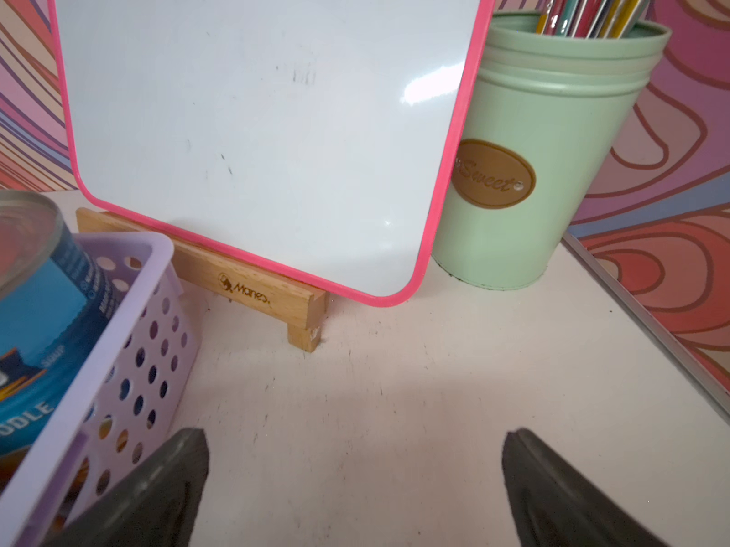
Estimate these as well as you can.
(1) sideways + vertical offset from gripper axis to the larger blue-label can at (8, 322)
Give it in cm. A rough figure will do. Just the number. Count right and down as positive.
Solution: [-11, -3]
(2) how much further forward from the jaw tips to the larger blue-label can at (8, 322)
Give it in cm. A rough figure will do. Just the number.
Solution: 2
